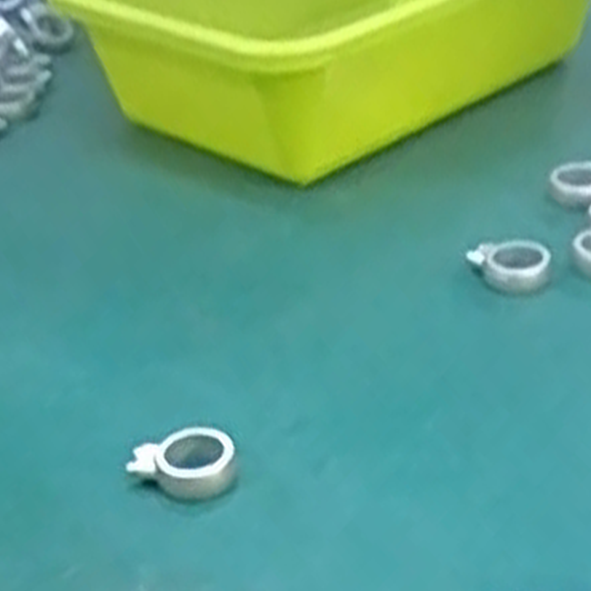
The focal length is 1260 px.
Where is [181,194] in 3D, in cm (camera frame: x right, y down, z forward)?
(-5.4, -4.7, 59.8)

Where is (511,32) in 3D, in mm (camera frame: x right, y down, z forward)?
(108, -130, 640)

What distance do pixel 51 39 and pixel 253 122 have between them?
27.8 cm

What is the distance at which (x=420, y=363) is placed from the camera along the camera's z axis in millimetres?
457

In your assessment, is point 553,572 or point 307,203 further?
point 307,203

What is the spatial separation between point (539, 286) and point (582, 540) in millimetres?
147

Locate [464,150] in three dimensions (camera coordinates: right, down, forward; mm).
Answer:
(82, -70, 620)

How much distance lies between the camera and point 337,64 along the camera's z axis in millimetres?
550

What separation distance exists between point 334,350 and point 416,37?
17.8cm

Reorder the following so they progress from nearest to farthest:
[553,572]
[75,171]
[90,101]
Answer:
1. [553,572]
2. [75,171]
3. [90,101]

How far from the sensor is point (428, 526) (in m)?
0.379

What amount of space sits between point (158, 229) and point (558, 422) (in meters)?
0.221

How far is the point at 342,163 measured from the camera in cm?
60.6

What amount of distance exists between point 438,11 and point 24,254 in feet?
0.707

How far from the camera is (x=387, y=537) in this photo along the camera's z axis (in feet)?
1.235

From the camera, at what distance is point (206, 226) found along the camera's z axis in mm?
568

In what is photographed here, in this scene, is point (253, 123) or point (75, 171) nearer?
point (253, 123)

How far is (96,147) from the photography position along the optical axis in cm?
66.0

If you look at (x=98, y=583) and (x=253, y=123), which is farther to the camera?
(x=253, y=123)

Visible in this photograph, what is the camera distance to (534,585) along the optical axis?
0.354 meters

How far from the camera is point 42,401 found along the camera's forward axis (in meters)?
0.451

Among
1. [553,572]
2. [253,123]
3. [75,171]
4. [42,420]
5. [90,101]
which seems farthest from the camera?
[90,101]

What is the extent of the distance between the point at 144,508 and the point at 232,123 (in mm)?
231
